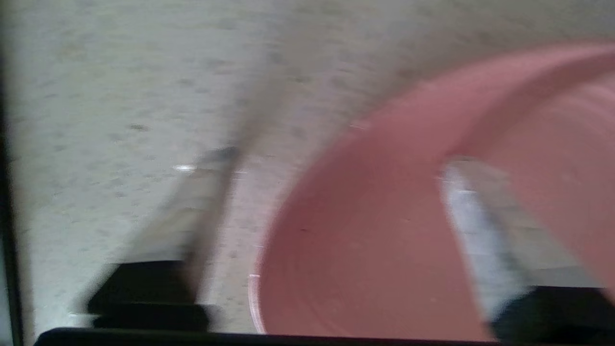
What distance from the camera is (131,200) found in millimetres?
127

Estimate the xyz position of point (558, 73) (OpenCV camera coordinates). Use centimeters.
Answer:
(9.1, -3.7, 11.4)

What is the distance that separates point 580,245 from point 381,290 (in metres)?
0.097

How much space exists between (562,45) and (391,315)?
0.139 meters

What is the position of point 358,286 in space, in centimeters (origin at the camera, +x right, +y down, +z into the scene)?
(2.4, 5.5, 15.4)

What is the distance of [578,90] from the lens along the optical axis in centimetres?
11.9

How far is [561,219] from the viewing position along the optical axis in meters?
0.142

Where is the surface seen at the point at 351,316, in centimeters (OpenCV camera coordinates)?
(2.1, 7.3, 16.0)

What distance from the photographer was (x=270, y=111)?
0.120 m

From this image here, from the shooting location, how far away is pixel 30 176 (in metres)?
0.117

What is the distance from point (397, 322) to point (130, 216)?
14.0 cm

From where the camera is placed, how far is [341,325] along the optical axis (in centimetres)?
16.0

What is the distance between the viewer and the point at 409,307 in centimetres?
16.1

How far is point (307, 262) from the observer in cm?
14.4

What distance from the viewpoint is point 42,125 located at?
0.110 meters
